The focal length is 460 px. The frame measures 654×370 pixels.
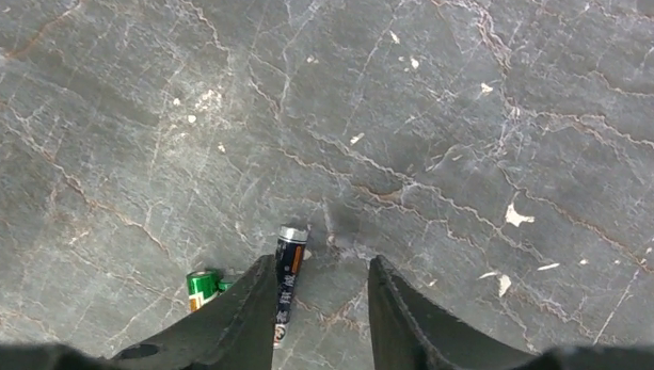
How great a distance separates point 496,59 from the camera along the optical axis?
159 millimetres

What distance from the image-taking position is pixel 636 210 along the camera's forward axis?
16.5 cm

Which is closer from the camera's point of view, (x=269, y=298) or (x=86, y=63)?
(x=269, y=298)

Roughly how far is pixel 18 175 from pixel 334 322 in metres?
0.120

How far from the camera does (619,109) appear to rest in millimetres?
162

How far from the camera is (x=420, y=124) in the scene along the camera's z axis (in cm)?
16.0

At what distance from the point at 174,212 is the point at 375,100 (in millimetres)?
79

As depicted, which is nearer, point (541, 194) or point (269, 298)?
point (269, 298)

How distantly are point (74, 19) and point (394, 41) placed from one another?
0.346 ft

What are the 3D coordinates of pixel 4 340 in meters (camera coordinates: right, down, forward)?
(-0.115, 0.055, 0.160)

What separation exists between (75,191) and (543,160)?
0.163 meters

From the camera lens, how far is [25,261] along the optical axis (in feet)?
0.519

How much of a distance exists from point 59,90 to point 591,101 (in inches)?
7.14

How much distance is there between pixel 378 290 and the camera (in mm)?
121

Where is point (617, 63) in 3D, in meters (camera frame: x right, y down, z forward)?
(0.100, -0.042, 0.161)

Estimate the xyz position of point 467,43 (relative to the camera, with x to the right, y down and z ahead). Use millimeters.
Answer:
(48, -48, 158)

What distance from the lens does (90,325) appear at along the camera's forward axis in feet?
0.527

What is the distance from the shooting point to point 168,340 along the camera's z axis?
0.259 ft

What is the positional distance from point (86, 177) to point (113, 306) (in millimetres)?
46

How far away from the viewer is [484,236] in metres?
0.164

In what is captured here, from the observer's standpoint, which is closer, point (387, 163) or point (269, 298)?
point (269, 298)
